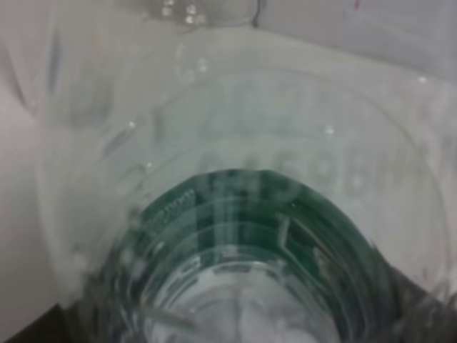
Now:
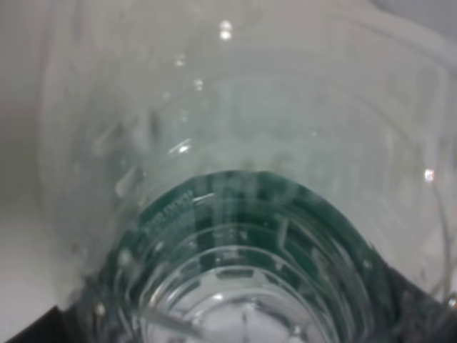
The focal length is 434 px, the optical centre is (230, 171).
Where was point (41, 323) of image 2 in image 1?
on the gripper
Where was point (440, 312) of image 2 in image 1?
on the gripper
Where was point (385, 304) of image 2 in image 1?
on the gripper
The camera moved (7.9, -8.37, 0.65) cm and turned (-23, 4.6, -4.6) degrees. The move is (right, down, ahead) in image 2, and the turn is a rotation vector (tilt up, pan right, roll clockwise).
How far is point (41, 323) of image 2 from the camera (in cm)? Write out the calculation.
Match in image 1: it moves with the camera, so can't triangulate
Estimated depth ≈ 8.7 cm
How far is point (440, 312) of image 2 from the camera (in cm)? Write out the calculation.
Match in image 1: it moves with the camera, so can't triangulate
Estimated depth ≈ 9.0 cm
